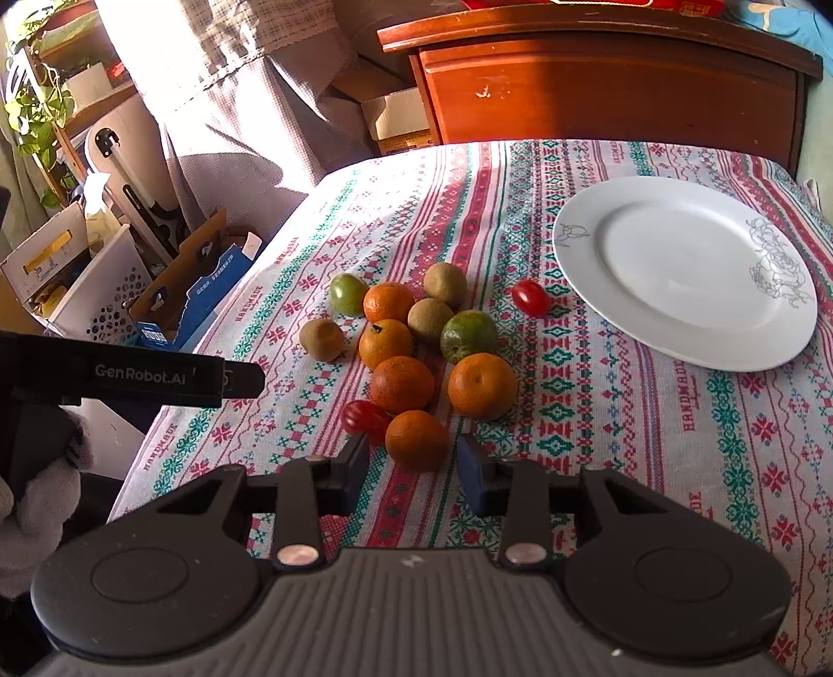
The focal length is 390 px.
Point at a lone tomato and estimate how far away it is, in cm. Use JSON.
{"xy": [530, 297], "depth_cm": 21.9}
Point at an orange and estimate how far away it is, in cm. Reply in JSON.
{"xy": [417, 440], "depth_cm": 15.2}
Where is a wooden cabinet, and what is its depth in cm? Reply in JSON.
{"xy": [599, 89], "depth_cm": 29.4}
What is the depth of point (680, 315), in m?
0.187
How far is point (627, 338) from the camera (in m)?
0.192
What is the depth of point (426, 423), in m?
0.154
